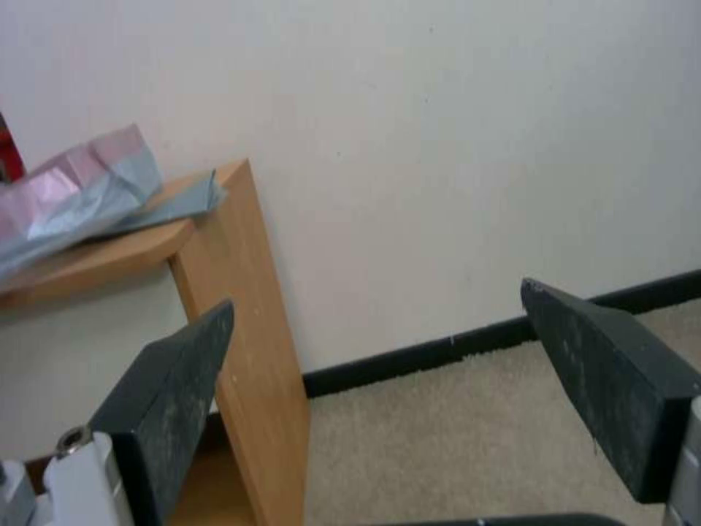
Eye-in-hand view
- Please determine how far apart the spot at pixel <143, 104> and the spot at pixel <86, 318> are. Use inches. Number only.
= 15.5
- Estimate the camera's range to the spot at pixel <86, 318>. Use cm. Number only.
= 39.0
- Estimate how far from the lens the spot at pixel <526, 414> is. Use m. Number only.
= 0.717
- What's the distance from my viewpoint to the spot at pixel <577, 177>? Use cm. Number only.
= 77.6
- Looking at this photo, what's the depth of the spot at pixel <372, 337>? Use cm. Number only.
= 86.4
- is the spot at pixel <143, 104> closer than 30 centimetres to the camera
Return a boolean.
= False
